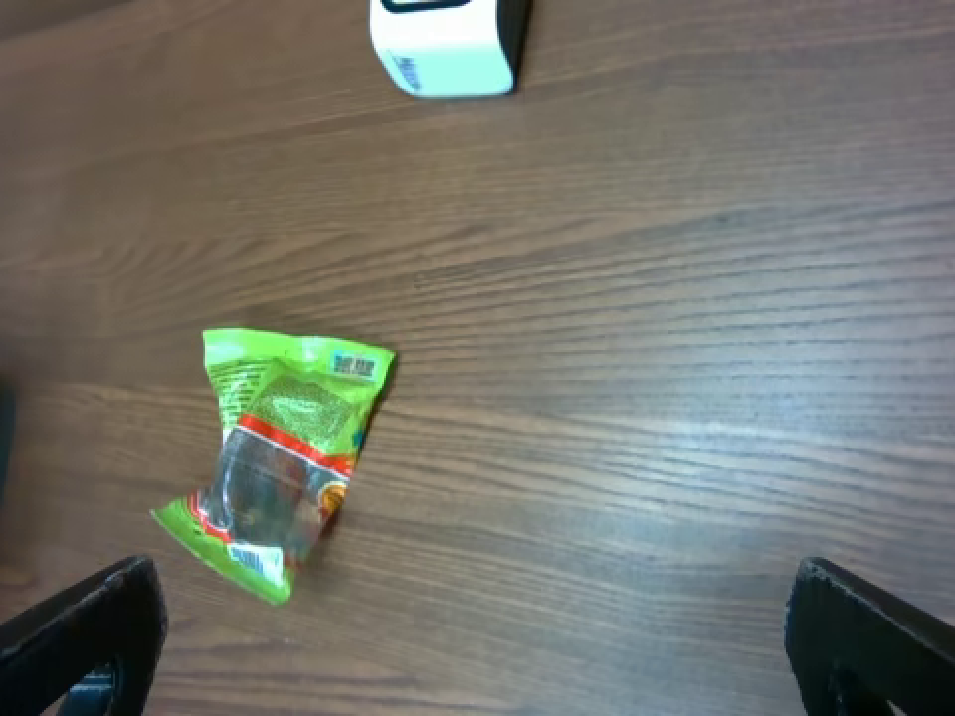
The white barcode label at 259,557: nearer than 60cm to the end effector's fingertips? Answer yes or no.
Yes.
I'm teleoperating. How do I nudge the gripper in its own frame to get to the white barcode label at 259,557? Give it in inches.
Left: 4.9in, down: 7.5in, forward: 8.6in.
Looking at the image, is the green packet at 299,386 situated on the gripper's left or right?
Left.
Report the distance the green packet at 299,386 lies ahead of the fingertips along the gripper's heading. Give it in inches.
12.0in.
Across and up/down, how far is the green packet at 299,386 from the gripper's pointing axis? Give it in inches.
Left: 4.5in, down: 4.9in.
